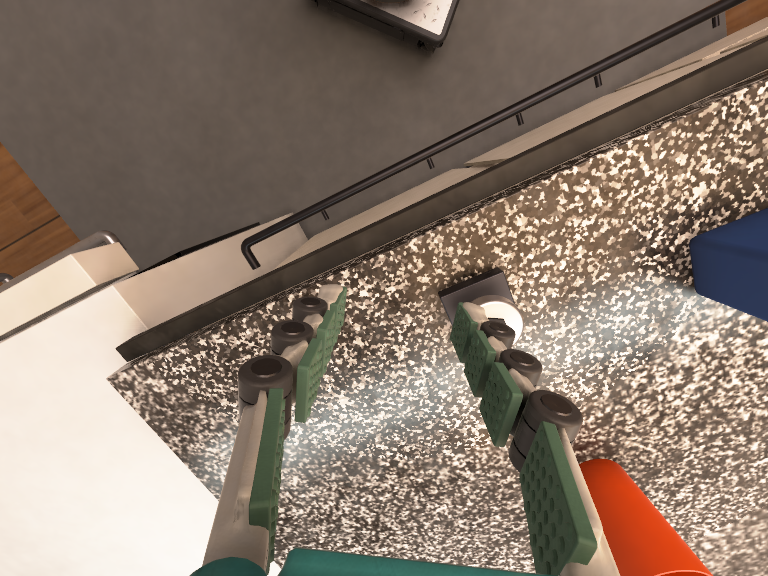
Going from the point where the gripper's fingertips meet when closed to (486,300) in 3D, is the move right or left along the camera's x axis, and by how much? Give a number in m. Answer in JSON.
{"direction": "right", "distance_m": 0.087}

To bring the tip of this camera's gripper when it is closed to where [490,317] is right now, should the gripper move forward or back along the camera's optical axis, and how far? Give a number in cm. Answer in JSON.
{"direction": "forward", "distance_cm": 14.2}

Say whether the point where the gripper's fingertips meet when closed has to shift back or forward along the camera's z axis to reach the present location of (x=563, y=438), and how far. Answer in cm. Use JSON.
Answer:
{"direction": "back", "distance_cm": 6.7}

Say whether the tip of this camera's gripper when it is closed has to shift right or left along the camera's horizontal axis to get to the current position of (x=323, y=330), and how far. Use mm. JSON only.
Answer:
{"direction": "left", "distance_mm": 31}

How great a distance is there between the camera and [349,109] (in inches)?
43.04

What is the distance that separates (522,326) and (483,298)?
0.150 ft

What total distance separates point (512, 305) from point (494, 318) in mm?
20

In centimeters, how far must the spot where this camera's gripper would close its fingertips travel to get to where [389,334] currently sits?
21.6

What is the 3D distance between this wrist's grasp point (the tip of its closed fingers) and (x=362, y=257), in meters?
0.213

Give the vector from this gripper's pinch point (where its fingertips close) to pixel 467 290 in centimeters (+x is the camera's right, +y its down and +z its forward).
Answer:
(7.9, -1.7, 17.4)

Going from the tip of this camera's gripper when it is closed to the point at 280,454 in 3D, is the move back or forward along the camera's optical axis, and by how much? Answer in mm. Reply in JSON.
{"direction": "back", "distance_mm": 78}

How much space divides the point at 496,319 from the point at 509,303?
0.019 m

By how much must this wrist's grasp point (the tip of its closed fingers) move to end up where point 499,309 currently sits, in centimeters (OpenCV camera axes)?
(9.9, 0.0, 13.9)

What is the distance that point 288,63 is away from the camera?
3.441 feet

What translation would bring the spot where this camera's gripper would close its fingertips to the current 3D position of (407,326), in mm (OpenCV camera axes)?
(19, 25, 210)

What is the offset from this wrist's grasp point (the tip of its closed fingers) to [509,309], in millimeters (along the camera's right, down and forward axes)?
(108, 0, 139)

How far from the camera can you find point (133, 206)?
1.225 meters

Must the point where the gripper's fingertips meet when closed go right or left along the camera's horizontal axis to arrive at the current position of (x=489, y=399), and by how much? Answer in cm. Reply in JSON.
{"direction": "right", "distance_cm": 2.9}

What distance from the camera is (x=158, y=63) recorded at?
1.056 meters

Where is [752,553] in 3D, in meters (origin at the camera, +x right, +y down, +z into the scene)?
(0.578, 0.417, 0.485)
